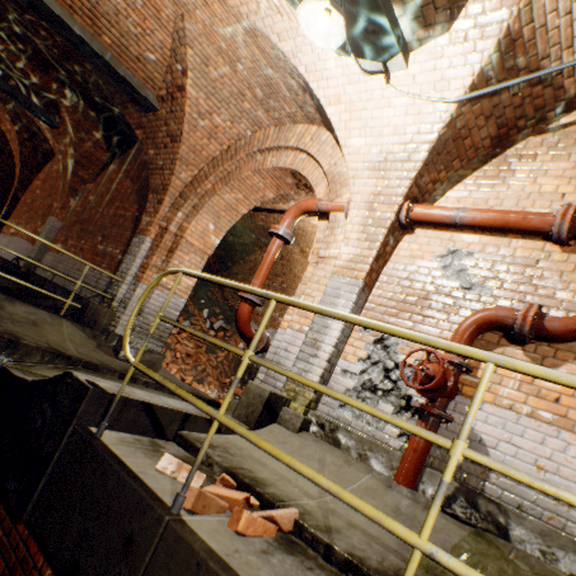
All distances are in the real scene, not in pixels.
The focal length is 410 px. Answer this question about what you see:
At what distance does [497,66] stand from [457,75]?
0.36 metres

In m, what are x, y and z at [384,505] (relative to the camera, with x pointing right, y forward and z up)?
(0.79, 3.09, -1.78)

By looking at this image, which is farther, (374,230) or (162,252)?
(162,252)

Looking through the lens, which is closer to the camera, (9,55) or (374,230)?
(374,230)

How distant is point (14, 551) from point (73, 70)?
9.22 m

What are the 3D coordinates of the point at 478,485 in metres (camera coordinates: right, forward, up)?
(1.63, 3.18, -1.68)

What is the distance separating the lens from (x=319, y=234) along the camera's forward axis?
18.8ft

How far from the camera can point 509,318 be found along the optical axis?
3.49 metres

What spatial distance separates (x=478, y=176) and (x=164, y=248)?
5595 mm

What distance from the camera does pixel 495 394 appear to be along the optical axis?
3.44 metres

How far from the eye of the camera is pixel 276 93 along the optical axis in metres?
6.65

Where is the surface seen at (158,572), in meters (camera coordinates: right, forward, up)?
(-0.64, 1.90, -1.41)

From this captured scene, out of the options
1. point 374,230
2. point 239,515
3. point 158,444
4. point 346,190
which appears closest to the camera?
point 239,515

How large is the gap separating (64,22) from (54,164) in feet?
29.1

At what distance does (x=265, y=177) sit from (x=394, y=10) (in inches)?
148

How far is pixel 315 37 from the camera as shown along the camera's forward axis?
4020 millimetres

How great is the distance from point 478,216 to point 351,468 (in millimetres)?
2818

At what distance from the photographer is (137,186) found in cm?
989

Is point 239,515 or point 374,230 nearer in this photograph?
point 239,515

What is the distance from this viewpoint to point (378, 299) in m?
4.64

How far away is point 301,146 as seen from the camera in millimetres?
6613

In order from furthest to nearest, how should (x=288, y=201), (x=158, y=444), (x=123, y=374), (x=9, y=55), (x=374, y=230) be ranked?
(x=9, y=55)
(x=288, y=201)
(x=123, y=374)
(x=374, y=230)
(x=158, y=444)

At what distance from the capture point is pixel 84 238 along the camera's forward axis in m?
10.4
